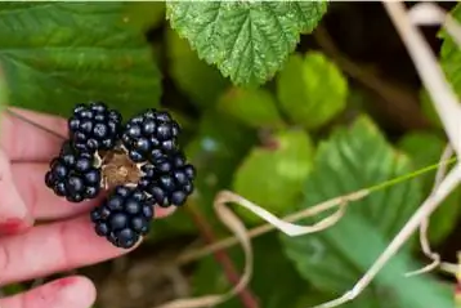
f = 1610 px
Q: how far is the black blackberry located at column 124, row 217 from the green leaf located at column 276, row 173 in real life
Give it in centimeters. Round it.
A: Best guess: 10 centimeters.
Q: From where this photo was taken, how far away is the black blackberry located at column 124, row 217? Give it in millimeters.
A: Looks like 533 millimeters.
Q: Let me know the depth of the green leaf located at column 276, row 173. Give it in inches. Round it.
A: Its depth is about 24 inches.
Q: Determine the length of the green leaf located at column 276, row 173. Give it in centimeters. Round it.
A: About 4 centimeters.
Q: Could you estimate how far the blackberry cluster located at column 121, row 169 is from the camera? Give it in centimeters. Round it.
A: Depth: 54 centimeters.
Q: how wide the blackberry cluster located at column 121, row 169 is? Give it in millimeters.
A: Roughly 44 millimeters.
